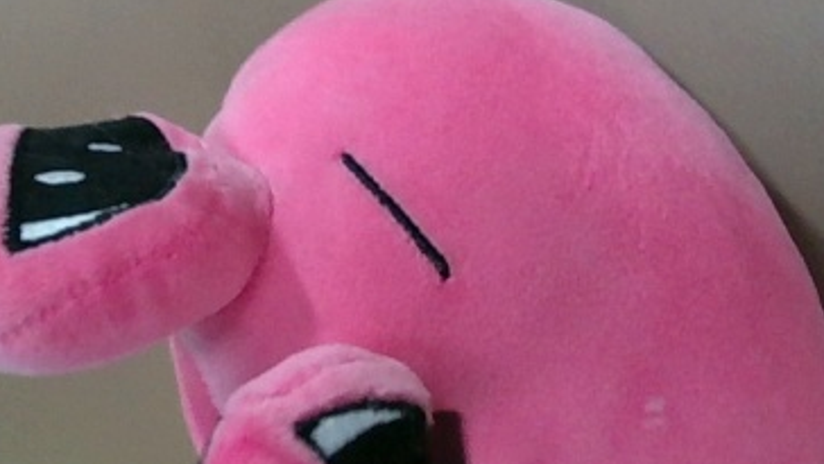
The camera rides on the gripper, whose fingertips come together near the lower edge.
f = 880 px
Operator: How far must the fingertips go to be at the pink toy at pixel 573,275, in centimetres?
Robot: approx 6.0 centimetres
